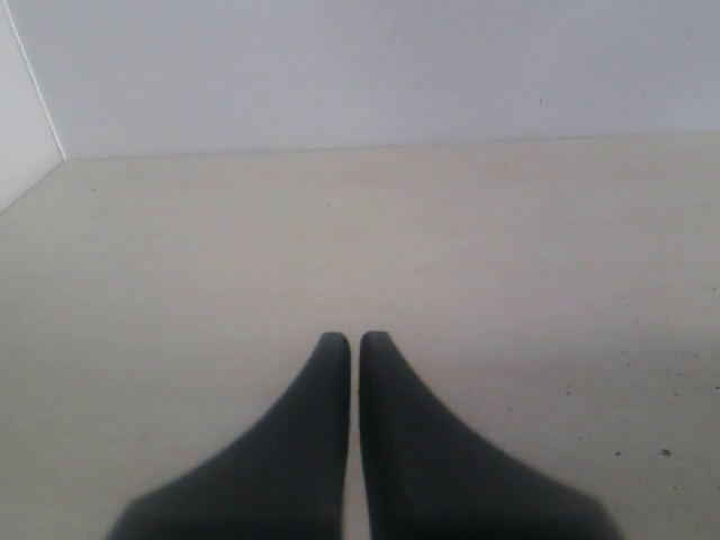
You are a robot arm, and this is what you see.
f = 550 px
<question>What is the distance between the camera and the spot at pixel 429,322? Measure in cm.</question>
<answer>40.1 cm</answer>
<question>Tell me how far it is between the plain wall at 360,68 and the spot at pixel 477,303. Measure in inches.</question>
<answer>12.6 in</answer>
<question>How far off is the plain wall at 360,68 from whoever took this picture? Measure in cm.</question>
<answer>60.9 cm</answer>
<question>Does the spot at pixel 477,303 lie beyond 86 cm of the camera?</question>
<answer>No</answer>
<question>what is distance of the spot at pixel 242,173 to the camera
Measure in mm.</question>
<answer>633 mm</answer>
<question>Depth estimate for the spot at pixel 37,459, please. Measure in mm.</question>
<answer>324 mm</answer>
